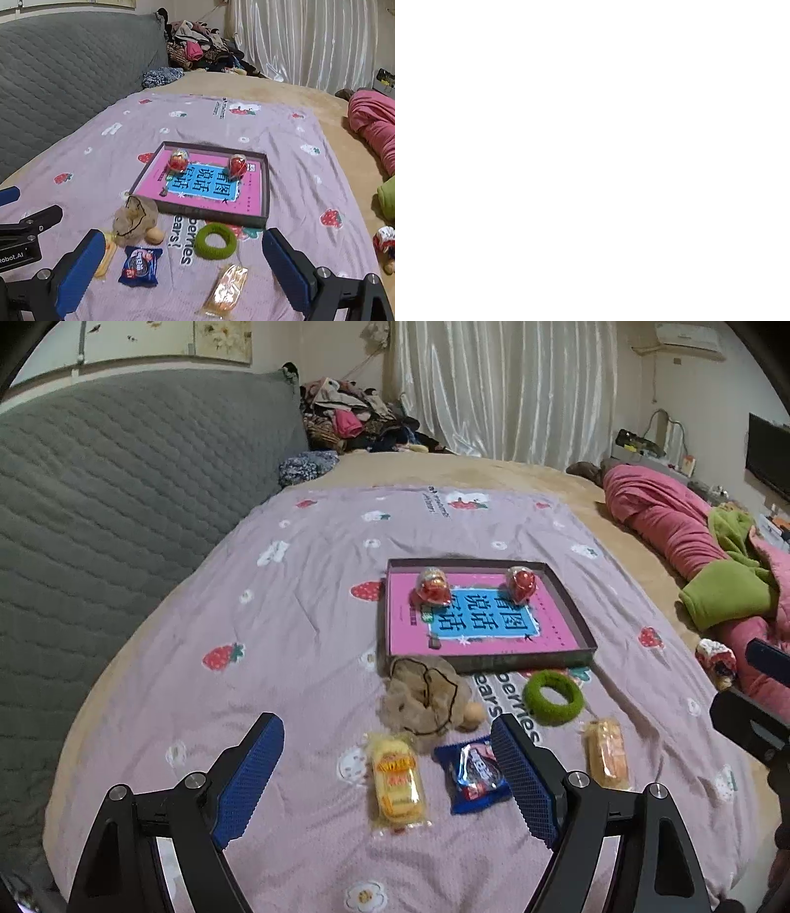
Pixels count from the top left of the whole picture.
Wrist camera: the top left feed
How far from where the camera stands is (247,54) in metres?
2.258

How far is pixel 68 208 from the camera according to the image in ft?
1.319

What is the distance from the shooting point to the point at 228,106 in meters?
0.903

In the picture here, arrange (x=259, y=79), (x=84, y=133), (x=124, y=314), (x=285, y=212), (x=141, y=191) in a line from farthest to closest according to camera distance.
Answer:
(x=259, y=79)
(x=84, y=133)
(x=141, y=191)
(x=285, y=212)
(x=124, y=314)

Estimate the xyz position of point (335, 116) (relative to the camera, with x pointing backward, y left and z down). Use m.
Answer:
(-0.937, -0.786, -0.259)

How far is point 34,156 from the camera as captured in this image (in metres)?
0.593

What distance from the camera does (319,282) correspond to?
6.1 cm

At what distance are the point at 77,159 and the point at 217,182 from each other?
43.9 cm

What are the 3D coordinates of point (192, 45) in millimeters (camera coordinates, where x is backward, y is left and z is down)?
(-1724, 34, -1118)

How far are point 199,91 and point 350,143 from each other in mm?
860

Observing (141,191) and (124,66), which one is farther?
(124,66)

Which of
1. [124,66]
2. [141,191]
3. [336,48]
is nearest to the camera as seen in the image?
[141,191]

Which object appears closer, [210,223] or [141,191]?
[210,223]

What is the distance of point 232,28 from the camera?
7.171 feet

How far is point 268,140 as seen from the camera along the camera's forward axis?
0.643 metres

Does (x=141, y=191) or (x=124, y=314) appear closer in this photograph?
(x=124, y=314)

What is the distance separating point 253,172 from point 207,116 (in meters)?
0.354

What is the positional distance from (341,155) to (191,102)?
0.701 metres

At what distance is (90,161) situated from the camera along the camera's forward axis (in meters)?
0.560

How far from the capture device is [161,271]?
0.994 ft

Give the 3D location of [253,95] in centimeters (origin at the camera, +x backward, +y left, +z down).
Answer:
(-110.2, -32.7, -37.6)

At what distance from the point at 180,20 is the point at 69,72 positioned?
7.294 feet

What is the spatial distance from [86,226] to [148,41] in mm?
1481
